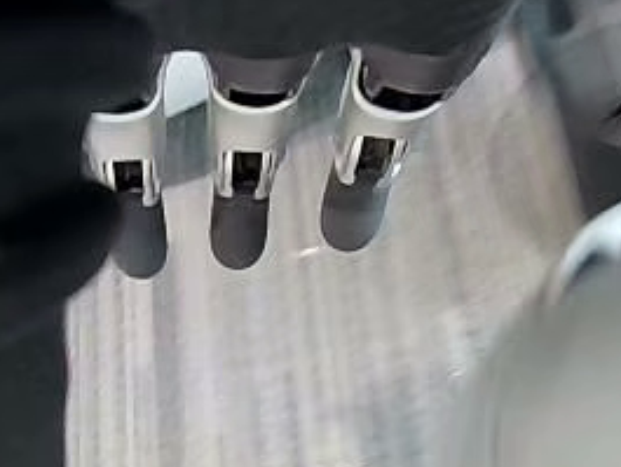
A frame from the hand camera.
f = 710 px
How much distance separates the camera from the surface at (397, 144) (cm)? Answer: The camera is 14.0 cm from the surface at (397, 144).
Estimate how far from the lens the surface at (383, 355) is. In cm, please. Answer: I'd estimate 63.1 cm.
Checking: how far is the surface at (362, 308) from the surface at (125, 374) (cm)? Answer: 26.7 cm or so.
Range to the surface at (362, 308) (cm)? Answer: Its depth is about 65.1 cm.
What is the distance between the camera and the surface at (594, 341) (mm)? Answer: The camera is 178 mm from the surface at (594, 341).
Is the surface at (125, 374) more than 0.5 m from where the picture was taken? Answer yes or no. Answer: yes
